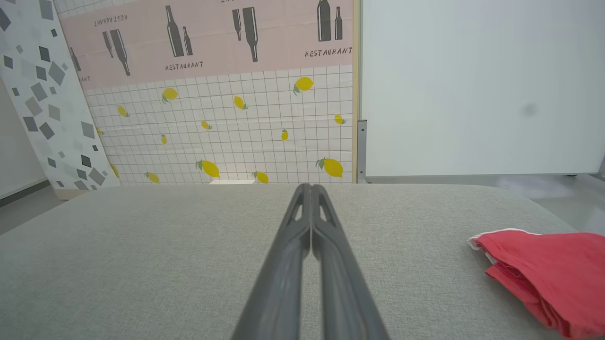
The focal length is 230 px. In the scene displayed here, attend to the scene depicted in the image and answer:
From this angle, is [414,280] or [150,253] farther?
[150,253]

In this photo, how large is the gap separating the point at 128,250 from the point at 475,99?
4.075ft

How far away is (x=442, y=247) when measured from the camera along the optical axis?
0.306m

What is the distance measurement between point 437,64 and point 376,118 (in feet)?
1.031

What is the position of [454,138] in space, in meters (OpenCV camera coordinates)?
(0.679, -0.137, 1.045)

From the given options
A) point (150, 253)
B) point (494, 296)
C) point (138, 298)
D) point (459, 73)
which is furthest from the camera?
point (459, 73)

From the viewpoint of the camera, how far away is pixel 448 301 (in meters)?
0.238

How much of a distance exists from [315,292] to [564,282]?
24.1 cm

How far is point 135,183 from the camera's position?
1215 millimetres

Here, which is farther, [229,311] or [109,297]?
[109,297]

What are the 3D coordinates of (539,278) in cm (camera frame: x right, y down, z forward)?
(22.0, 10.3, 20.9)

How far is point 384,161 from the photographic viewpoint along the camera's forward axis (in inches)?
44.68

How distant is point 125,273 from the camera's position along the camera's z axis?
302 millimetres

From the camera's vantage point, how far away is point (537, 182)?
1.065 m

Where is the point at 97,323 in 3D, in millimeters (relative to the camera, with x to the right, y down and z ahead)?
(-226, 170, 244)

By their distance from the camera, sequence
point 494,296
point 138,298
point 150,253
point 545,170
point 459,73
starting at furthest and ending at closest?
1. point 545,170
2. point 459,73
3. point 150,253
4. point 138,298
5. point 494,296

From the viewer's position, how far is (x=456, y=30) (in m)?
0.894

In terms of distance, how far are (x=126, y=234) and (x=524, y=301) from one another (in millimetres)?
526

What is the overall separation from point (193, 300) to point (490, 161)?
127.9cm

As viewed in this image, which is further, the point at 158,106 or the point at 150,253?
the point at 158,106

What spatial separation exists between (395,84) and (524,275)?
91.9 centimetres

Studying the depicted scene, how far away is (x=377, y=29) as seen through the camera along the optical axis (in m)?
0.931

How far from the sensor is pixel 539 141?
3.265 ft
